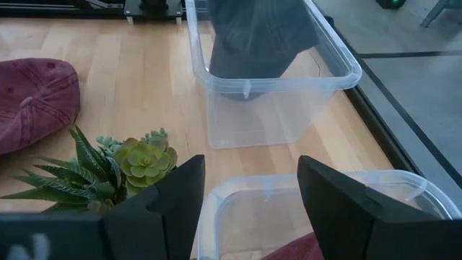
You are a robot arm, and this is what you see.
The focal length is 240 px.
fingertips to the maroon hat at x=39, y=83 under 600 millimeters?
Yes.

